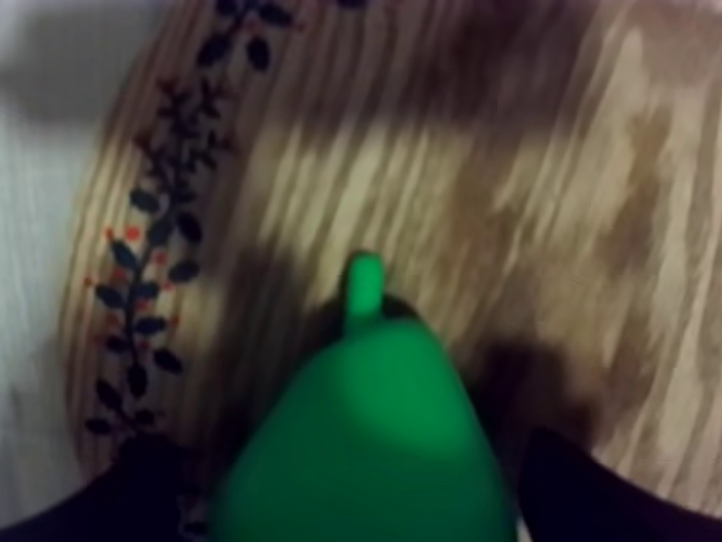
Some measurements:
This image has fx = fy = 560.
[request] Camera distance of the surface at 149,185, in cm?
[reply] 13 centimetres
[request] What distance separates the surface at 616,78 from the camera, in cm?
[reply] 13 centimetres
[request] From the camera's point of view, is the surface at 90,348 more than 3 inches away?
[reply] yep
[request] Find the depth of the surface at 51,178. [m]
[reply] 0.14 metres
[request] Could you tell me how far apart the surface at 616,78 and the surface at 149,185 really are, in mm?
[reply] 121 millimetres
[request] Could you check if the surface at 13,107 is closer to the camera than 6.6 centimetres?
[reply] nope
